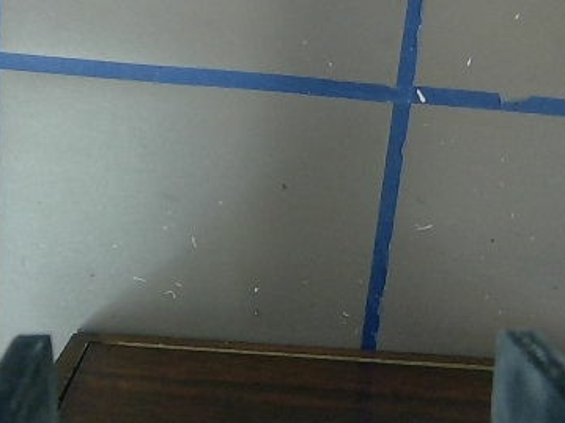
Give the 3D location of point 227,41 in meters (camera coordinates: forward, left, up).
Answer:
(0.410, 0.031, 0.096)

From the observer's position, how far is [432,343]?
463 mm

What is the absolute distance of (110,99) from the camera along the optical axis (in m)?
0.417

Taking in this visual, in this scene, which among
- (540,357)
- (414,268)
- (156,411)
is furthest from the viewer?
(414,268)

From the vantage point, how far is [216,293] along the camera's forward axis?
45.0cm

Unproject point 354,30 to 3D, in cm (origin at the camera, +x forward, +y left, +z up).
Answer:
(41.1, -4.0, 10.1)

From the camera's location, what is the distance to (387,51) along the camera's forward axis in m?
0.414

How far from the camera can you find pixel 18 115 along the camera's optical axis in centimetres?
41.7

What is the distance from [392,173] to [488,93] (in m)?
0.070

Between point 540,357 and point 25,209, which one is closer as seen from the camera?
point 540,357

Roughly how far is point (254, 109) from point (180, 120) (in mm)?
43

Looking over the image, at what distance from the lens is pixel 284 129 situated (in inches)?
16.71

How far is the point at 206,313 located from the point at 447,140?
0.578 ft

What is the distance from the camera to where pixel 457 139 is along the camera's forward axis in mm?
429

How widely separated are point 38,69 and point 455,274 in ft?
0.896

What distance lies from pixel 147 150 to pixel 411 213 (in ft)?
0.523

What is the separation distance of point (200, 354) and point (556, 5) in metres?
0.281

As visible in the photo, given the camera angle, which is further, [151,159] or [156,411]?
[151,159]

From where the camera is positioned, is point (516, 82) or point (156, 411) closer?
point (156, 411)

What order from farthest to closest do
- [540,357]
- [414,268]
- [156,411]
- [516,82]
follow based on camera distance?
[414,268]
[516,82]
[156,411]
[540,357]

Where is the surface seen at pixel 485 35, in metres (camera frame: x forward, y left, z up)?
(0.414, -0.113, 0.098)

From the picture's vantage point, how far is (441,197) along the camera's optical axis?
1.438 ft

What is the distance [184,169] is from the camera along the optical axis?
0.429m
